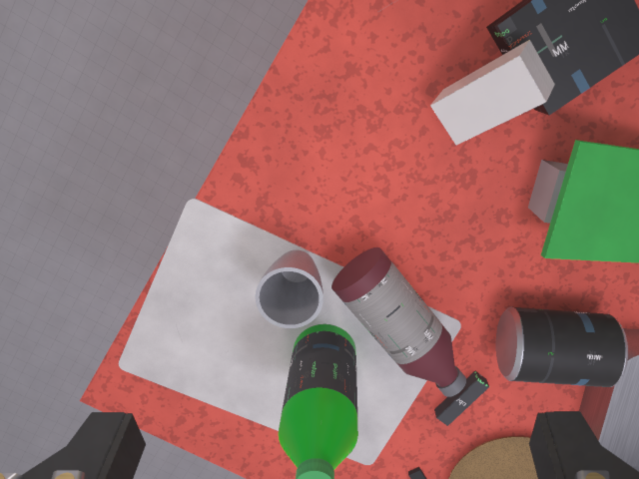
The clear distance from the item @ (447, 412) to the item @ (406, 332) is 0.023 meters.
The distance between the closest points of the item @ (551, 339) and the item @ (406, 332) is 0.035 meters.
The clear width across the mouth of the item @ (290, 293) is 0.053 meters.
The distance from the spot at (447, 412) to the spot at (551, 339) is 0.155 meters.
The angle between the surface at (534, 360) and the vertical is 84 degrees.
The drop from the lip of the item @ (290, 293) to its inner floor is 0.069 meters.
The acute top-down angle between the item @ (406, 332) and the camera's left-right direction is 51 degrees.
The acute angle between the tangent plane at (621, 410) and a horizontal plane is 0 degrees.
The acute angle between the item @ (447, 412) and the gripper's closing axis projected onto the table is 49 degrees.
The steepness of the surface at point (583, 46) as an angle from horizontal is 0 degrees.
